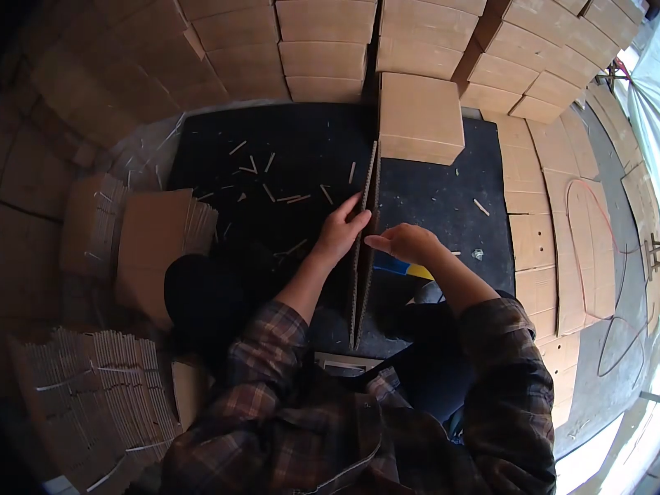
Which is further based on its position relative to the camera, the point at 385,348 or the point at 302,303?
the point at 385,348

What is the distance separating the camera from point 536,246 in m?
0.683

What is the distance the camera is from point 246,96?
810 mm

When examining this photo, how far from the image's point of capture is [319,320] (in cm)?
72.5

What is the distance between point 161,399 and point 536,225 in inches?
51.80

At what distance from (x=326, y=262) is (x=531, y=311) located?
0.774m

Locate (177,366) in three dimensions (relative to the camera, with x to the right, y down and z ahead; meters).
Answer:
(-0.367, 0.283, 0.480)

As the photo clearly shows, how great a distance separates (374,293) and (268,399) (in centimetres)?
53.2

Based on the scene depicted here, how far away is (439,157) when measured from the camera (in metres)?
0.689

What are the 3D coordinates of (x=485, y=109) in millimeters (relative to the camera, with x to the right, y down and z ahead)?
(606, -547, 760)

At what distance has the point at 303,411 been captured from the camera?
0.253 m

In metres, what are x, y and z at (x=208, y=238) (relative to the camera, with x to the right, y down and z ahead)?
(-0.379, -0.025, 0.736)

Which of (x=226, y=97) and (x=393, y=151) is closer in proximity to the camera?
(x=393, y=151)

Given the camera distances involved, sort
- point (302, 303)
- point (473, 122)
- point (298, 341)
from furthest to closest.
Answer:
point (473, 122), point (302, 303), point (298, 341)

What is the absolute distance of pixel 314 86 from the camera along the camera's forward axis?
0.721 meters

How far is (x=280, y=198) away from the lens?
0.778 m

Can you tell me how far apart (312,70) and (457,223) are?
2.170ft

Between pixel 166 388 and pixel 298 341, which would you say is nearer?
pixel 298 341

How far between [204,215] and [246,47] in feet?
1.736

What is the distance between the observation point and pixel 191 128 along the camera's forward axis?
81.0 cm

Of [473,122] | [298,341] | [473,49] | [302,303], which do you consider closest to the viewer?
[298,341]

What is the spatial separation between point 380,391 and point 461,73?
0.893 m

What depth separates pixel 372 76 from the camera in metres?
0.707
